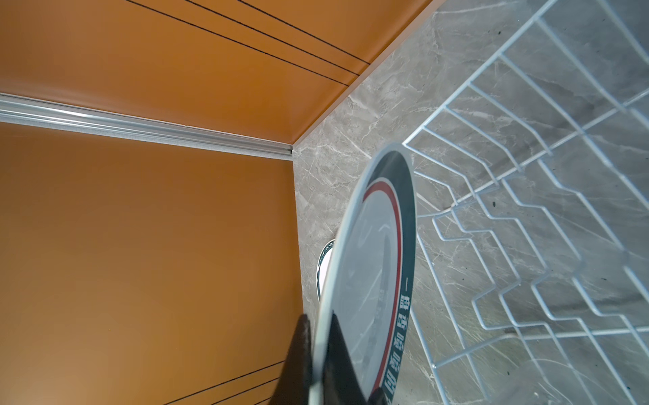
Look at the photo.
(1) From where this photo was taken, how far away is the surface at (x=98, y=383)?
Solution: 18.6 in
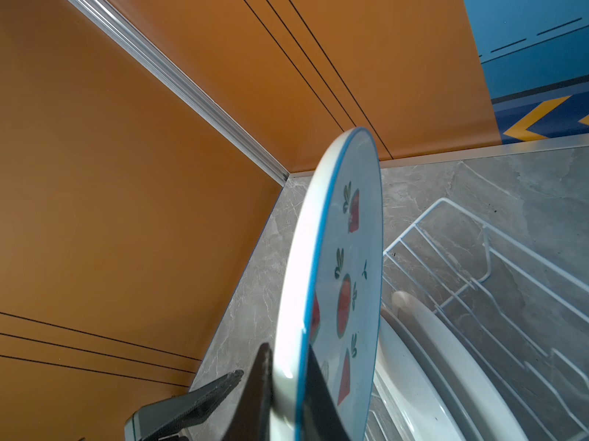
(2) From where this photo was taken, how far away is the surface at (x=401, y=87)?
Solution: 17.1 in
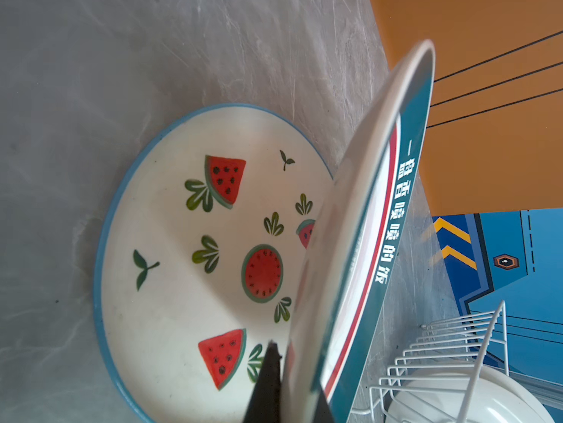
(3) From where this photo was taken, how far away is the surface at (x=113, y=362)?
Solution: 4.9 in
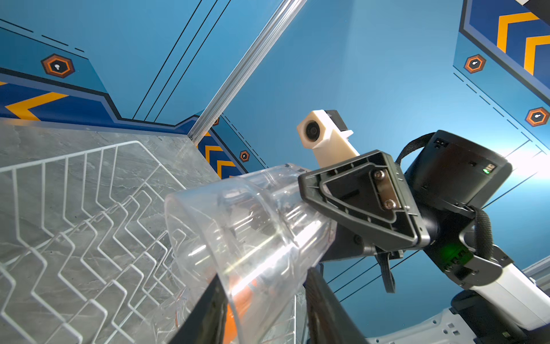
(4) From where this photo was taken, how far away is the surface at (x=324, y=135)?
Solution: 7.8 in
